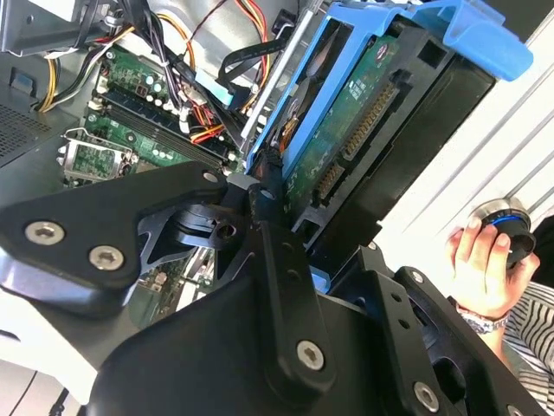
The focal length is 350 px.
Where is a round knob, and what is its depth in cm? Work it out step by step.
Position in the image: (506, 227)
Edge pixels: (486, 201), (529, 253)
Size in the image = √((529 − 486)² + (253 − 201)²) = 67 px
True size ≈ 7.6 cm
Depth = focal length × true size ÷ size in the image = 350 × 7.6 ÷ 67 = 39.7 cm
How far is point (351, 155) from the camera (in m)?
0.110
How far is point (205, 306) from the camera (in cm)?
7.0
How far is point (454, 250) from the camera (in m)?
0.439
